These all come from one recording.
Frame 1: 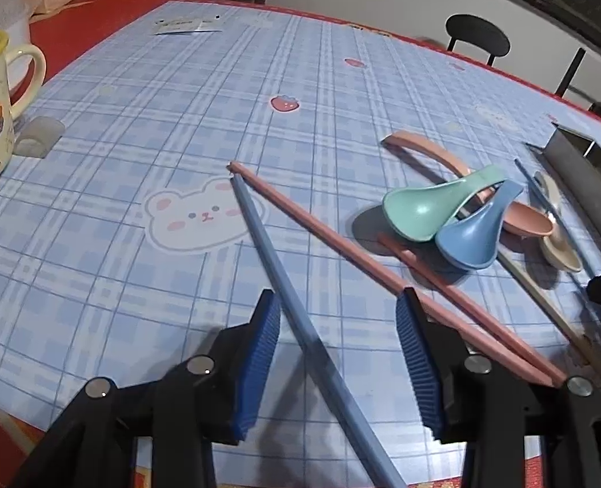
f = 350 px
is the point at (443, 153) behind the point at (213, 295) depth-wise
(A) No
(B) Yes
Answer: B
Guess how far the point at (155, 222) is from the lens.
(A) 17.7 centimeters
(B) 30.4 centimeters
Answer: A
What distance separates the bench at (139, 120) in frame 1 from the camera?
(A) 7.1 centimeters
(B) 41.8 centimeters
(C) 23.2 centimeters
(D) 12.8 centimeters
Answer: C
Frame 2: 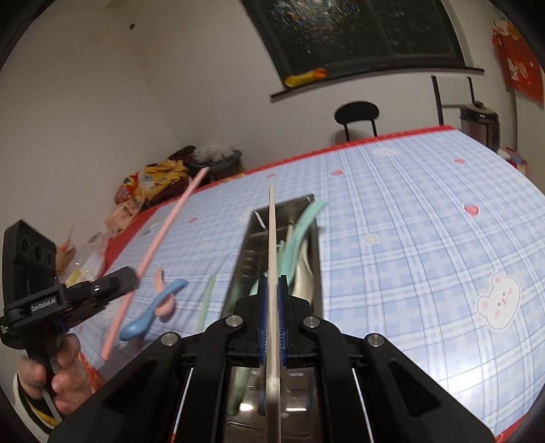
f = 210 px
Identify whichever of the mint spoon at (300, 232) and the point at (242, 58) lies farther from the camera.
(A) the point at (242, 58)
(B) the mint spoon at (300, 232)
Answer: A
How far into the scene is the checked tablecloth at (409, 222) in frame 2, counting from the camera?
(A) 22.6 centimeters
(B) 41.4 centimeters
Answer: A
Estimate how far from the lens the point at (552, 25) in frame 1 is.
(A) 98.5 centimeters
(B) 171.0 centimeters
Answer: A
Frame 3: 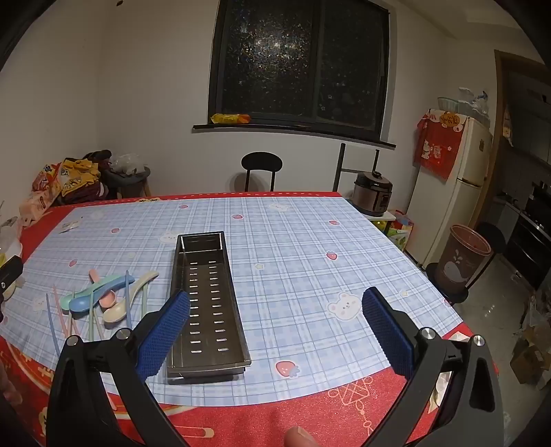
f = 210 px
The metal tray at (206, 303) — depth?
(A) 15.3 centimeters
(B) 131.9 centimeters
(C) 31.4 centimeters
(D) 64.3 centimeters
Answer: C
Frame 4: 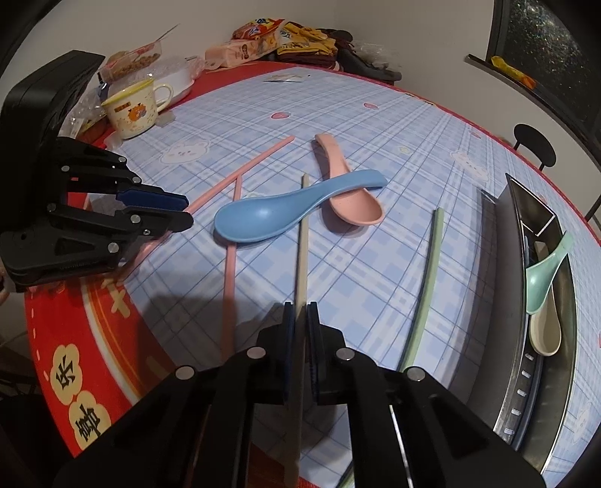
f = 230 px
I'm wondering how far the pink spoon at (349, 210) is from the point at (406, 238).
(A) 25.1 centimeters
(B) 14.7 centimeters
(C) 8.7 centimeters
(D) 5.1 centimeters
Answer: D
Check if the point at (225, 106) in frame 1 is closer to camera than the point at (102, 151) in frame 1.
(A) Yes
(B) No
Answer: B
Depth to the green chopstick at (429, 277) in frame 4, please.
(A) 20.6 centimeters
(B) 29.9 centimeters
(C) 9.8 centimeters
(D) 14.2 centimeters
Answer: D
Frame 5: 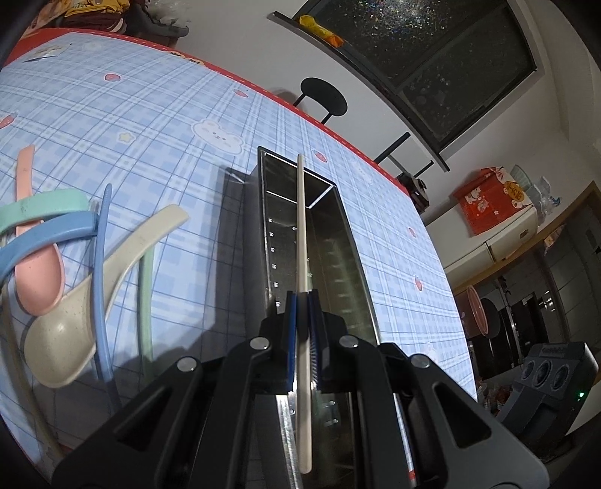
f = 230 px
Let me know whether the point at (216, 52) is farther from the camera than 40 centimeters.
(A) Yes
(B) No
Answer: A
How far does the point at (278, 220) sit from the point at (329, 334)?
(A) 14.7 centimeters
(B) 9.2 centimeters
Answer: A
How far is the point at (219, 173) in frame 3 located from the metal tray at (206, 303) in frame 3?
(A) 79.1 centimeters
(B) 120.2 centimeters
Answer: B
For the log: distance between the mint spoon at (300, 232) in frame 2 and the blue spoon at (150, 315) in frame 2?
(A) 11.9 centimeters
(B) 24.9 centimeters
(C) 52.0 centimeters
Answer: B
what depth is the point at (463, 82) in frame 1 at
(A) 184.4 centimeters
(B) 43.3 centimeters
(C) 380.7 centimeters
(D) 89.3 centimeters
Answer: B
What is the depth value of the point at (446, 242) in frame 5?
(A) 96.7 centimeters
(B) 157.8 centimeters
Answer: B
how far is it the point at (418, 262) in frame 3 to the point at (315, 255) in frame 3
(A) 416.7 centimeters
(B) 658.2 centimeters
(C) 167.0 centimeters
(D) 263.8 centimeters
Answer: C
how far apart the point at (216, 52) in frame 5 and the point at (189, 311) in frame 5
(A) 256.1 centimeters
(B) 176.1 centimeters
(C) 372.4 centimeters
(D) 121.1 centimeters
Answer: D
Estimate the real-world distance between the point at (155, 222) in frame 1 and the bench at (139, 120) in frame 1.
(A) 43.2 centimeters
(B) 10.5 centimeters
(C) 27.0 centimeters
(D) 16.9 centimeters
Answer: B
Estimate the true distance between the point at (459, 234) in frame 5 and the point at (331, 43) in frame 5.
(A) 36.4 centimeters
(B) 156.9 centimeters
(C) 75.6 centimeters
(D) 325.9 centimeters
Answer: B
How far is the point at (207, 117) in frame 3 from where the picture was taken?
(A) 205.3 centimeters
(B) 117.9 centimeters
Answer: B
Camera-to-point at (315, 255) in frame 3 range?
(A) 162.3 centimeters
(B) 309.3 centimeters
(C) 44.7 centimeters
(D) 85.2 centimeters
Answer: C
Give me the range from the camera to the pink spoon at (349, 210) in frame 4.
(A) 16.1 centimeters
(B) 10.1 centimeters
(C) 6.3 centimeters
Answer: A
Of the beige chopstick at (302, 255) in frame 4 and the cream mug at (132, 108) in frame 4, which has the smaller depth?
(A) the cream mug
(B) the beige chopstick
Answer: B
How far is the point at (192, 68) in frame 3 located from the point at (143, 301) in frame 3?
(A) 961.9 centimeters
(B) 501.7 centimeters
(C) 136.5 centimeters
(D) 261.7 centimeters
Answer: C
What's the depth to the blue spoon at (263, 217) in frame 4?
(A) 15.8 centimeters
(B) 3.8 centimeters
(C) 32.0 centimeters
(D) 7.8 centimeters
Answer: A
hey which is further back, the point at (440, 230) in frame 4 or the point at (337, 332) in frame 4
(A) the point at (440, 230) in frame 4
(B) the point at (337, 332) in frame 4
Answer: A
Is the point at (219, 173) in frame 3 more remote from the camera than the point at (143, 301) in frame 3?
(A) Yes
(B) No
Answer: A
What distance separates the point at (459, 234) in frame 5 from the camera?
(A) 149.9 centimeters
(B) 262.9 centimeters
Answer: A
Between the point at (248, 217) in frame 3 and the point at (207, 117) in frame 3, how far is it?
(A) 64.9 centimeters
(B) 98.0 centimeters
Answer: B
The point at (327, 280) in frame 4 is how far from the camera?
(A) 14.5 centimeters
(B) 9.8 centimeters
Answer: A
